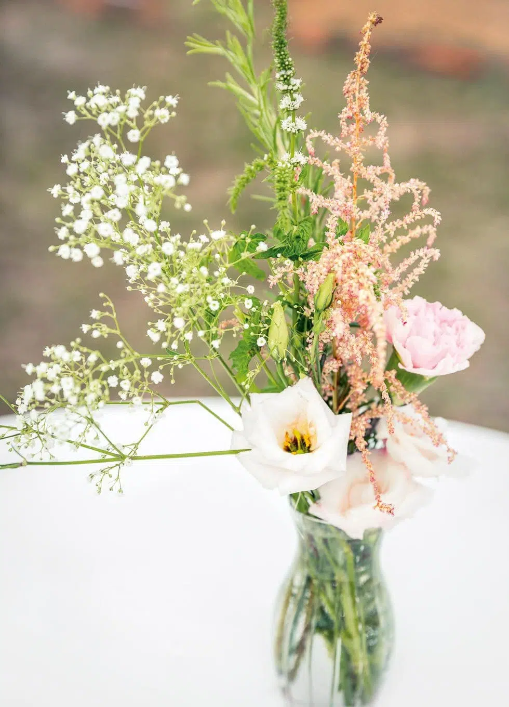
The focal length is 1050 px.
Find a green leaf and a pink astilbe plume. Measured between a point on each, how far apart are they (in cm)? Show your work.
Green leaf: at (293, 243), depth ≈ 59.2 cm
Pink astilbe plume: at (365, 253), depth ≈ 57.6 cm
Difference in the image plane ≈ 3.9 cm
Depth difference = 59.2 - 57.6 = 1.6 cm
Total distance = √(difference in the image plane² + depth difference²) = √(3.9² + 1.6²) = 4.2 cm
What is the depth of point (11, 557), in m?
0.842
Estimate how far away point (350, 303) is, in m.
0.597
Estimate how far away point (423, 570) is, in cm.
83.0
